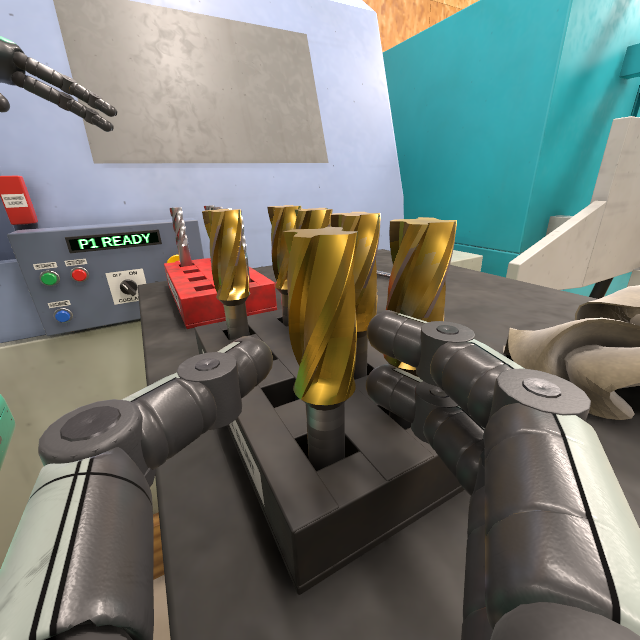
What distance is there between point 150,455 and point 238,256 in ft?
0.53

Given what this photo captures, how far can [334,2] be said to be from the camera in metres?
0.98

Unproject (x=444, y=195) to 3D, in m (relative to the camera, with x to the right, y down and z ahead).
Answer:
(0.621, -0.621, 1.619)

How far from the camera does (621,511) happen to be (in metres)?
0.04

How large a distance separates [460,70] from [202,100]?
1.21m

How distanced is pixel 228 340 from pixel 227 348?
129 mm

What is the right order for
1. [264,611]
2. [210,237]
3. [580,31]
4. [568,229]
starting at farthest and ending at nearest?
[580,31] → [568,229] → [210,237] → [264,611]

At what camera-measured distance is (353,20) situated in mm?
1007

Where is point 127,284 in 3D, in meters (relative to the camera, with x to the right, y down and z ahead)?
(-0.415, -0.076, 0.700)

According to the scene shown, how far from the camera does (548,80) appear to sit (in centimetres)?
114.1

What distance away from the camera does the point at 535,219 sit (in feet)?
4.38

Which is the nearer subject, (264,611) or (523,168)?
(264,611)

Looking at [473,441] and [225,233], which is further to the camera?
[225,233]

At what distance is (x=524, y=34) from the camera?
1.18 m

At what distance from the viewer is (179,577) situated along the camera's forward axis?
126 mm

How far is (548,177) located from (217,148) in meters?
1.26

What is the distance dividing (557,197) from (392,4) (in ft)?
6.01

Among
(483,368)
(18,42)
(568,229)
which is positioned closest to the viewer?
(483,368)

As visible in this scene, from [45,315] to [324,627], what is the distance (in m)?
0.80

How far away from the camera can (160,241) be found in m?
0.72

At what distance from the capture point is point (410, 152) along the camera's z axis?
68.92 inches

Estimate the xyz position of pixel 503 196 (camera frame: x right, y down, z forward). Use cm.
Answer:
(77.1, -51.9, 136.4)

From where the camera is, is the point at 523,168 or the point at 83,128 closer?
the point at 83,128
